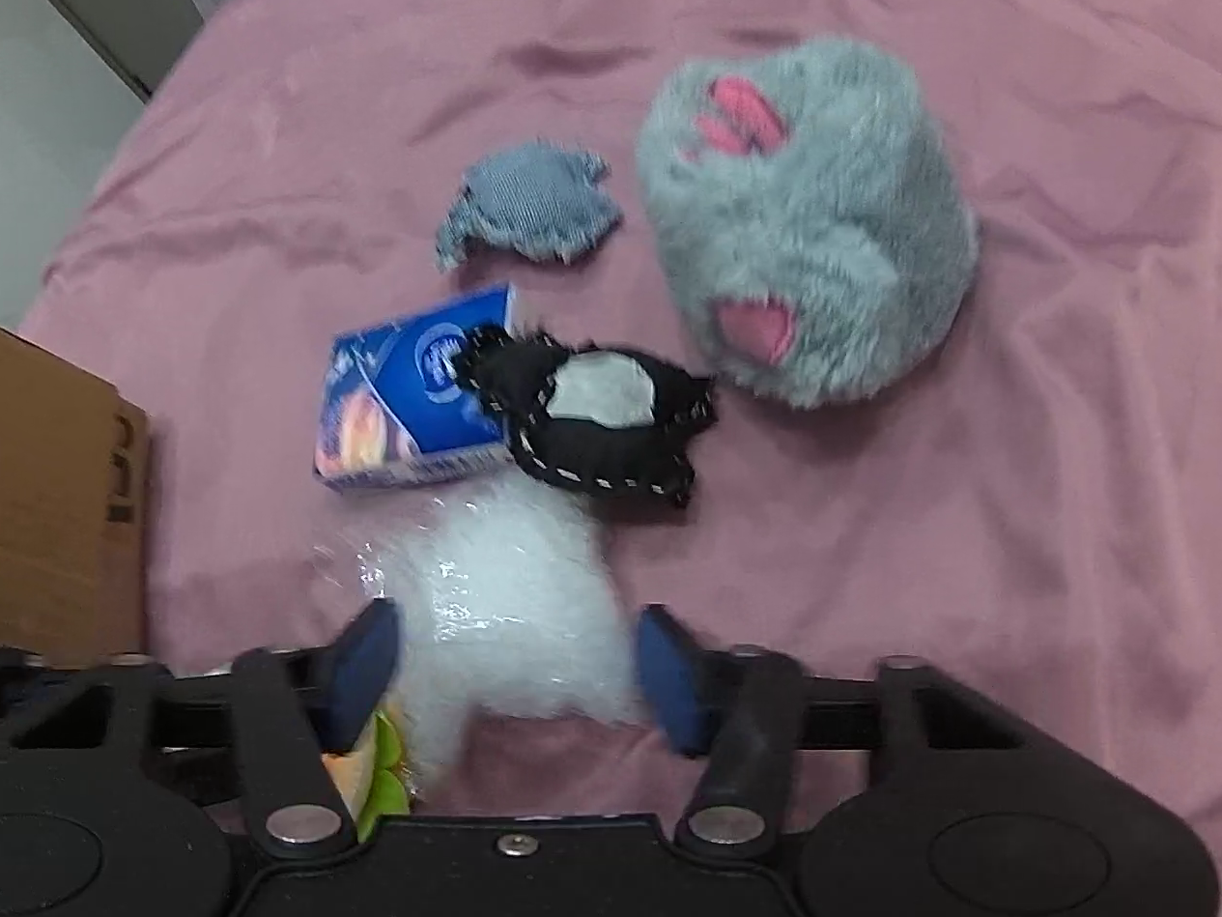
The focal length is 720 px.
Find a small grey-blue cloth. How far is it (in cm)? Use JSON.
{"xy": [532, 200], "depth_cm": 22.4}
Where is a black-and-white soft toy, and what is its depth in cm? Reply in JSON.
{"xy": [602, 422], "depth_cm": 16.9}
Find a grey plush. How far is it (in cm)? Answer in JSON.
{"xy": [854, 226], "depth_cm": 12.7}
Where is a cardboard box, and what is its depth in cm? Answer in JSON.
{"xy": [1, 497], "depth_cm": 20.2}
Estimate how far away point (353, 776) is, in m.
0.16
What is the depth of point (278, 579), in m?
0.23
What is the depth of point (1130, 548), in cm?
11.7
